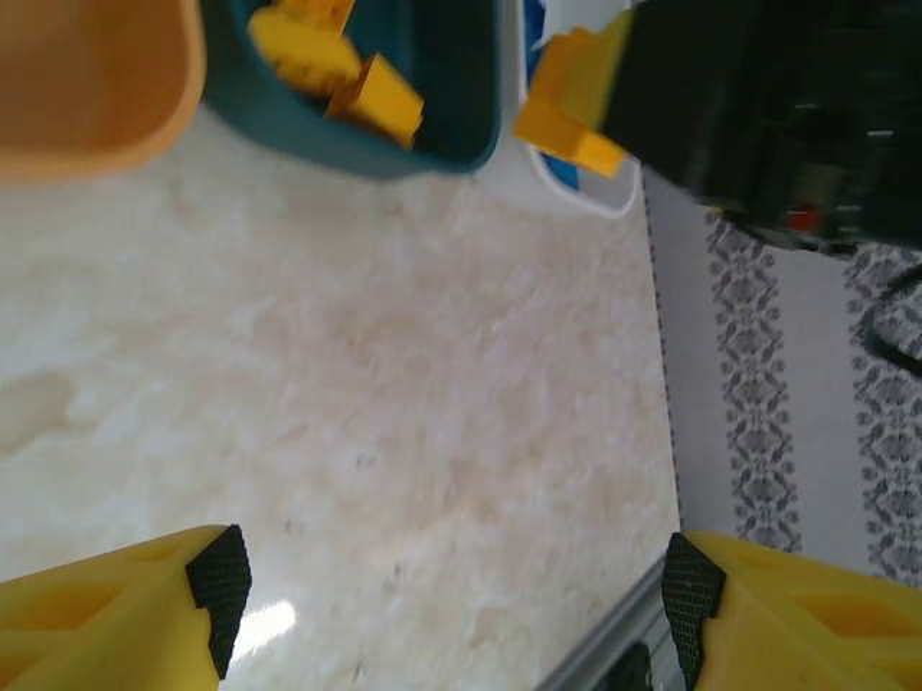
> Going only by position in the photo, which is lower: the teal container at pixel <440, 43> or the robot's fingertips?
the robot's fingertips
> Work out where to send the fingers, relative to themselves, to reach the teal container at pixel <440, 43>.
0.010 meters left, then 0.089 meters up, then 0.321 meters forward
